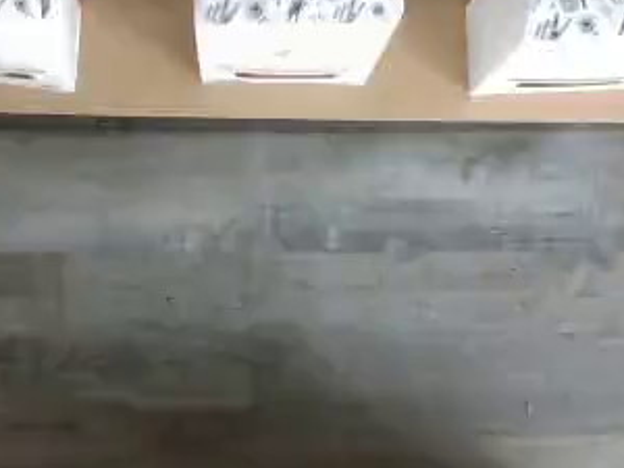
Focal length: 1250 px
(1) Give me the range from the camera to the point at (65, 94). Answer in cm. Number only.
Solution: 92.8
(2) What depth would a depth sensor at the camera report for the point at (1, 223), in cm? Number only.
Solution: 98.6
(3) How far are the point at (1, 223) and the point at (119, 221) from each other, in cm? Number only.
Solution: 9.5
